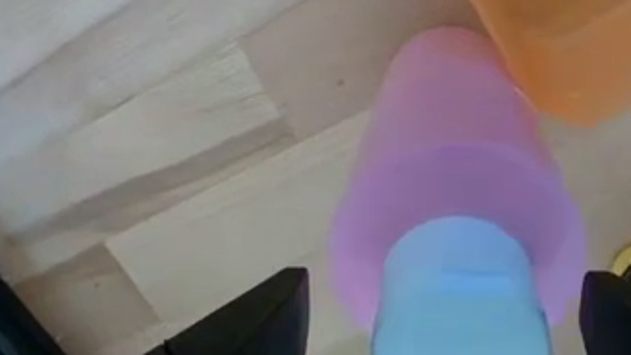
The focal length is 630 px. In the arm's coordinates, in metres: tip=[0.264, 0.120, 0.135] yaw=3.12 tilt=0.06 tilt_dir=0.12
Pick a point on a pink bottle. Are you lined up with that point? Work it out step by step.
Pink bottle: at (456, 228)
Going straight down, the gripper lands at: (443, 296)
Offset right in the picture: about 0.002 m
Offset up in the picture: about 0.013 m
Picture right, in the arm's axes = (cos(yaw), sin(yaw)) = (cos(3.12), sin(3.12)) = (-1.000, 0.022)
Picture up, in the arm's axes = (-sin(yaw), cos(yaw)) = (-0.022, -1.000)
Move = offset right * picture right + offset up * picture up = 0.002 * (-1.000, 0.022) + 0.013 * (-0.022, -1.000) = (-0.002, -0.013) m
Goal = tip + move = (0.264, 0.120) + (-0.002, -0.013) = (0.262, 0.107) m
Length of the move = sqrt((-0.002)^2 + (-0.013)^2) = 0.013 m
Lined up (within 0.02 m)? 0.013 < 0.02, so yes
